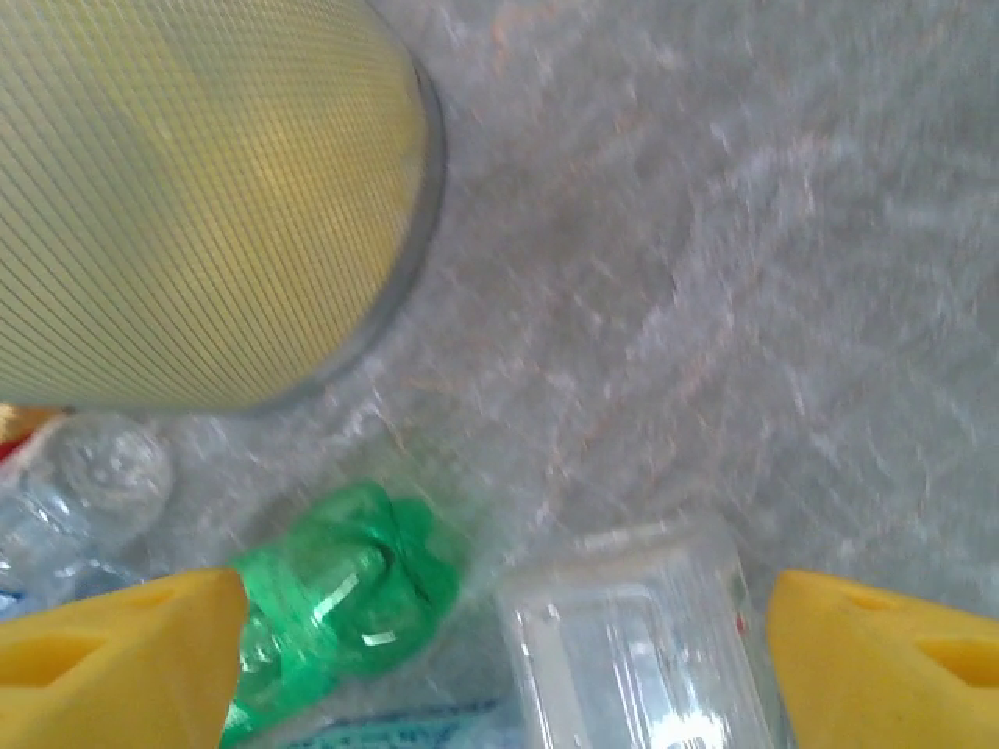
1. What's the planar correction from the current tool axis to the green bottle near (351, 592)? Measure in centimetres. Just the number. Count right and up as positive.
[-4.7, -6.9]
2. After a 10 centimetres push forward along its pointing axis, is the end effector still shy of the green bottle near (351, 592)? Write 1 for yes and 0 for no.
0
